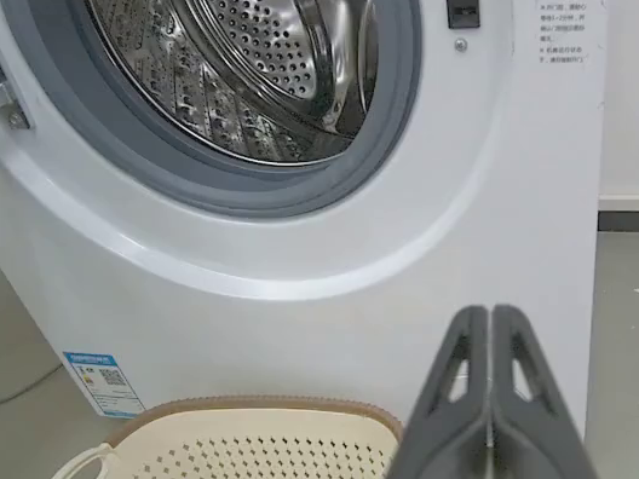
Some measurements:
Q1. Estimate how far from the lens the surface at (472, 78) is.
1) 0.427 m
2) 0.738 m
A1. 1

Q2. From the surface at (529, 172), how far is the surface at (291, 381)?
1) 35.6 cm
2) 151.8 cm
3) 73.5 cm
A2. 1

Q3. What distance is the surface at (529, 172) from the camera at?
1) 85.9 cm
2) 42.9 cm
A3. 2

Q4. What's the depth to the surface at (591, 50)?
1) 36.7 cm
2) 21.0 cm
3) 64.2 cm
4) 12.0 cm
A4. 1

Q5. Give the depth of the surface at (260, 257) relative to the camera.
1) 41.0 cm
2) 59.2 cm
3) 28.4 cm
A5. 2

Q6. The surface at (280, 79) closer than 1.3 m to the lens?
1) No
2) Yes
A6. 2

